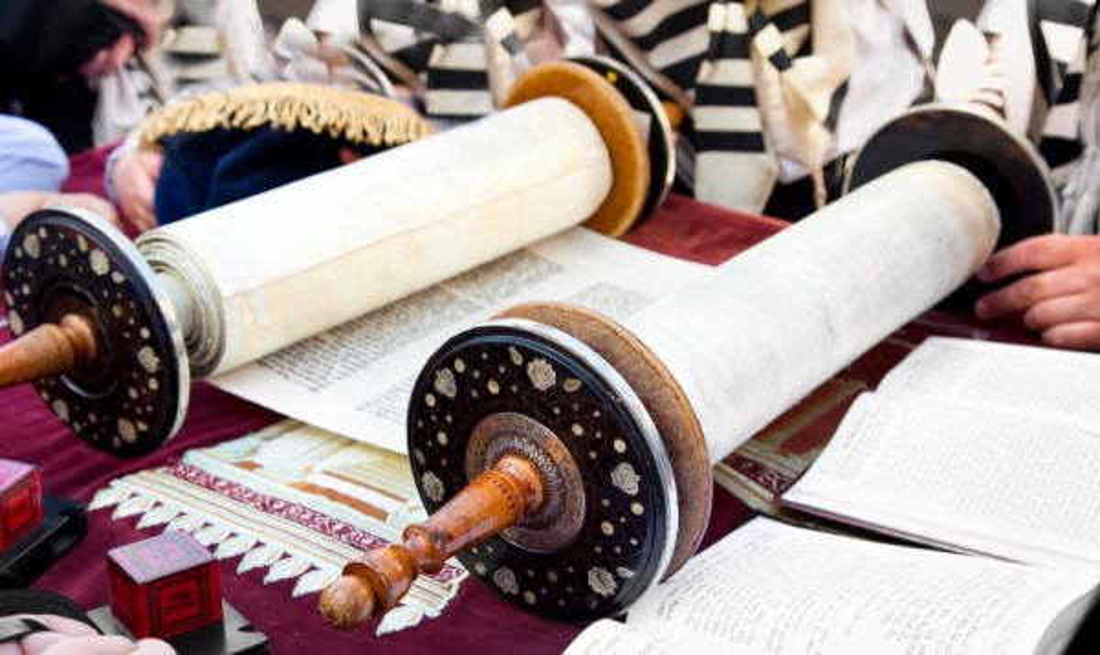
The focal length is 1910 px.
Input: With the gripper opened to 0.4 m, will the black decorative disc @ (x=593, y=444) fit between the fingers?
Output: yep
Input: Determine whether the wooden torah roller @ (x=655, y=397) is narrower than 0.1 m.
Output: nope
